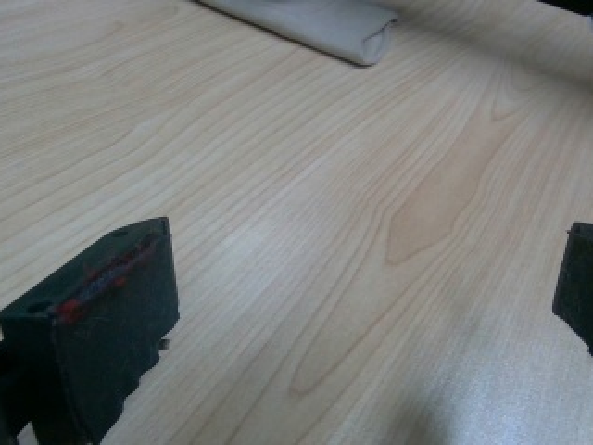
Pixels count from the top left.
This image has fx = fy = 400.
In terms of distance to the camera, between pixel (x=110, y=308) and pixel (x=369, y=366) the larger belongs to pixel (x=369, y=366).
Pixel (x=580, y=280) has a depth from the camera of 8cm.
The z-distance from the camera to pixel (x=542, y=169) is 19cm.
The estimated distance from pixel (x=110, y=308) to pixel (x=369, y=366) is 8cm.
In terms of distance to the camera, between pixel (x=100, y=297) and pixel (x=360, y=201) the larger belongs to pixel (x=360, y=201).
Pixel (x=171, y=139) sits 19cm from the camera.
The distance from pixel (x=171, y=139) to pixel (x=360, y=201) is 9cm.
